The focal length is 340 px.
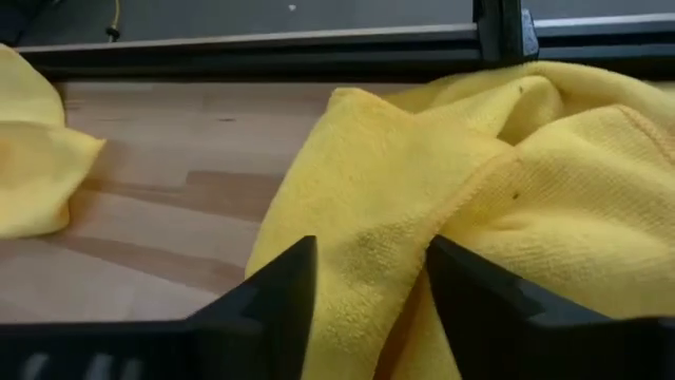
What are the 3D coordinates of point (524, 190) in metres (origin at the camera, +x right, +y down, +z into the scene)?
(0.070, 0.000, 0.132)

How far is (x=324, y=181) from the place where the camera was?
0.159m

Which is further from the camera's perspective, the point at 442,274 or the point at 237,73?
the point at 237,73

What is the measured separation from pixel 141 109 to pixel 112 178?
6.1 centimetres

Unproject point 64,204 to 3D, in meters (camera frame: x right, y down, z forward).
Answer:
(-0.202, 0.010, 0.246)

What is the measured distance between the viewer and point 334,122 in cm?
16.8

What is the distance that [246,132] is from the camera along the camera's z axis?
231 millimetres

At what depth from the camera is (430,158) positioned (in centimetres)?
14.4

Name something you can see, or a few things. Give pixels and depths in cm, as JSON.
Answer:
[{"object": "black rail", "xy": [316, 48], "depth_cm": 21.9}]

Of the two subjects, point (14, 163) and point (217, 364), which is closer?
point (217, 364)

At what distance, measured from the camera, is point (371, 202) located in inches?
5.70

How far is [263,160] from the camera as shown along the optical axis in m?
0.218

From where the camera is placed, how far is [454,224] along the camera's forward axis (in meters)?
0.131

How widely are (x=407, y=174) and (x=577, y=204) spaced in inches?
2.54

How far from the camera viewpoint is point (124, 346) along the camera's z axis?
0.116 feet

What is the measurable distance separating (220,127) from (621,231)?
0.227 meters

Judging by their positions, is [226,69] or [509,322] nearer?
[509,322]

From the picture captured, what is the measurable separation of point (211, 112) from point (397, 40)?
139mm
